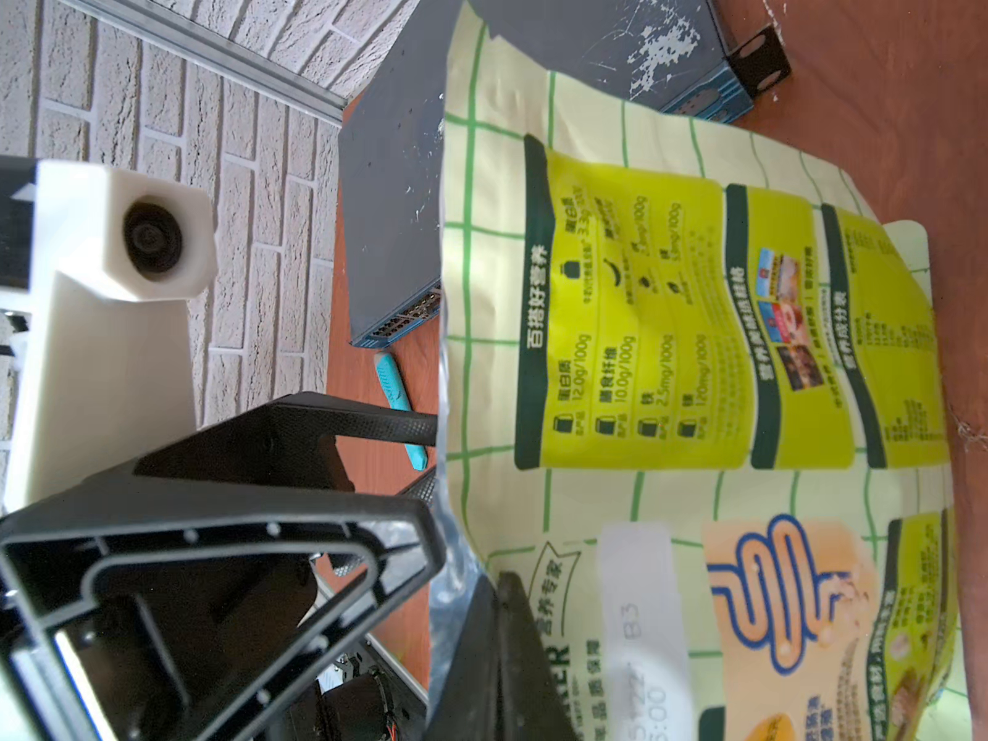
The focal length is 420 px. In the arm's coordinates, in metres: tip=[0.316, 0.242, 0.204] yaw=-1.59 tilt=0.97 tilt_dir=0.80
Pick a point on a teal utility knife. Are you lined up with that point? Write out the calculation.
Teal utility knife: at (385, 364)
Spot straight below the gripper: (764, 501)
Offset right in the picture ~ -0.397 m
Offset up in the picture ~ 0.106 m
Picture right, in the arm's axes = (cos(yaw), sin(yaw)) = (cos(-1.59), sin(-1.59)) = (-0.019, -1.000)
Picture up, in the arm's axes = (-sin(yaw), cos(yaw)) = (1.000, -0.019)
Move = offset right * picture right + offset up * picture up = -0.397 * (-0.019, -1.000) + 0.106 * (1.000, -0.019) = (0.114, 0.395) m
Target = tip + move = (0.316, 0.242) + (0.114, 0.395) = (0.430, 0.637) m
Length of the move = sqrt(0.114**2 + 0.395**2) = 0.411 m
Lined up (within 0.02 m)? 0.411 >= 0.02, so no
